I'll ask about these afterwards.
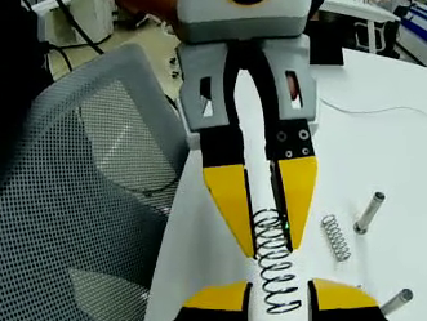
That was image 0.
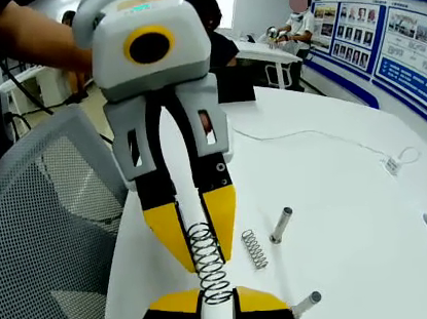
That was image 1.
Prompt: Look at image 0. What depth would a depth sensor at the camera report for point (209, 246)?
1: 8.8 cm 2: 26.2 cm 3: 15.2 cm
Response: 2

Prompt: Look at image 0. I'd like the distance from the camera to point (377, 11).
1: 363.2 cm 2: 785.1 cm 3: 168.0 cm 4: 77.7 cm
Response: 3

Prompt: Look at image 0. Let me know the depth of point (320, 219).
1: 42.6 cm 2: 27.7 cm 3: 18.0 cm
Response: 2

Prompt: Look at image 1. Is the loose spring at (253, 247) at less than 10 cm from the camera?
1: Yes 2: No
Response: 2

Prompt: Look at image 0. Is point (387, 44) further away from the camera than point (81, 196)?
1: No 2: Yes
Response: 2

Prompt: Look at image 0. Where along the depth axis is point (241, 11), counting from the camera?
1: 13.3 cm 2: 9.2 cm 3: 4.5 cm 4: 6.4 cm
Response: 1

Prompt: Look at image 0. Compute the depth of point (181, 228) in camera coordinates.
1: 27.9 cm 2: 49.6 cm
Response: 1

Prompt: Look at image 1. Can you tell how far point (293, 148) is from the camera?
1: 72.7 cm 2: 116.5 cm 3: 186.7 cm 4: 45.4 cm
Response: 4

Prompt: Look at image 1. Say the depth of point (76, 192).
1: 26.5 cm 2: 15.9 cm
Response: 1

